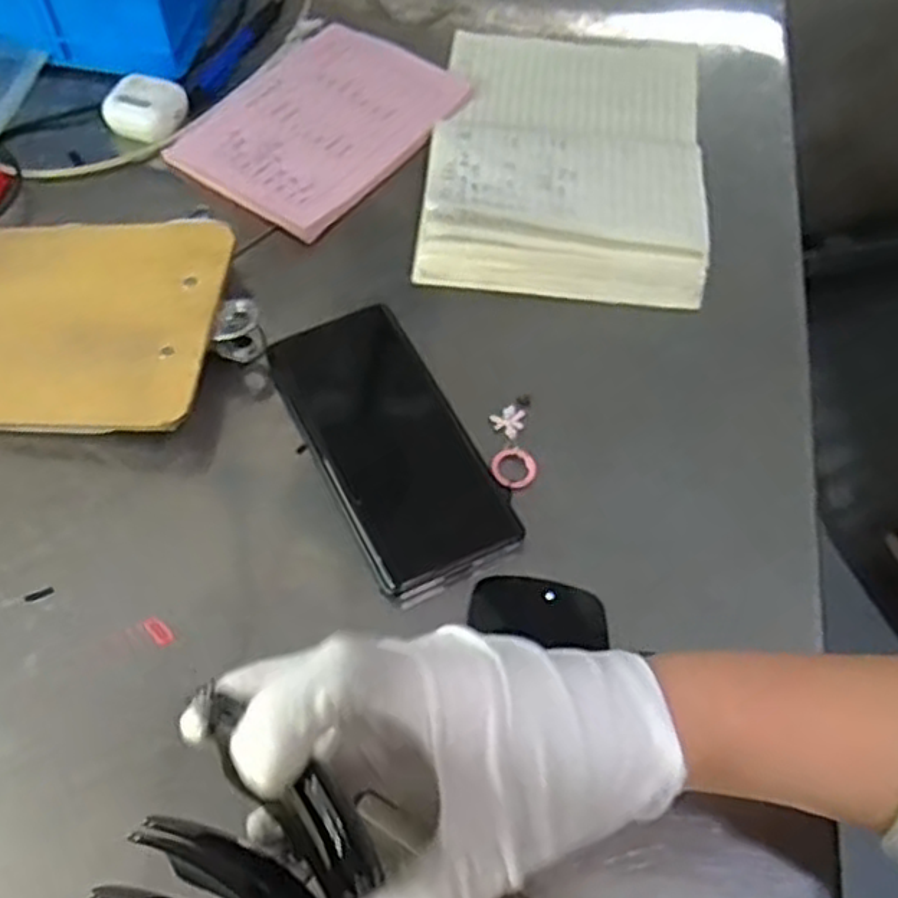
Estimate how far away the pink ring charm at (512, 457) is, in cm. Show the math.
Edges: (504, 408), (519, 492)
Actual size parallel to the image plane ≈ 4.6 cm
Size in pixels = √((519 - 504)² + (492 - 408)²) = 85 px
Focal length ≈ 900 px
Depth = focal length · actual size / size in pixels = 900 · 4.6 / 85 = 48.7 cm
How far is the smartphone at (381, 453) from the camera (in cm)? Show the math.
Edges: (329, 320), (462, 574)
Actual size parallel to the image plane ≈ 15.3 cm
Size in pixels = √((462 - 329)² + (574 - 320)²) = 287 px
Depth = focal length · actual size / size in pixels = 900 · 15.3 / 287 = 48.0 cm
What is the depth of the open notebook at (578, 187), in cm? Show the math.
Edges: (422, 202), (707, 202)
Actual size parallel to the image plane ≈ 18.4 cm
Size in pixels = 707 - 422 = 285 px
Depth = focal length · actual size / size in pixels = 900 · 18.4 / 285 = 58.1 cm
